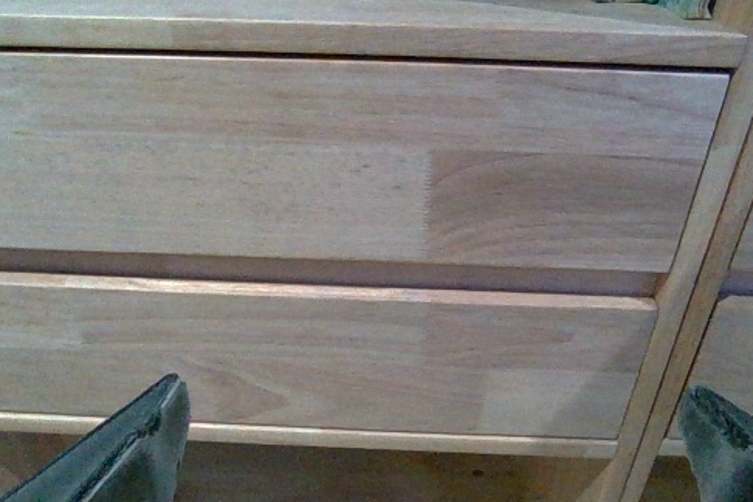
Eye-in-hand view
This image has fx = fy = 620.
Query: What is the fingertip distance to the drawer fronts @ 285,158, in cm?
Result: 29.8 centimetres
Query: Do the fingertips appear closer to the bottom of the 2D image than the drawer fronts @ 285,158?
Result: yes
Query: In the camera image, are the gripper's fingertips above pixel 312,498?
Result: yes
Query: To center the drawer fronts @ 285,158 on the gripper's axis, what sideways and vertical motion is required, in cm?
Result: 6.4 centimetres left and 5.9 centimetres down
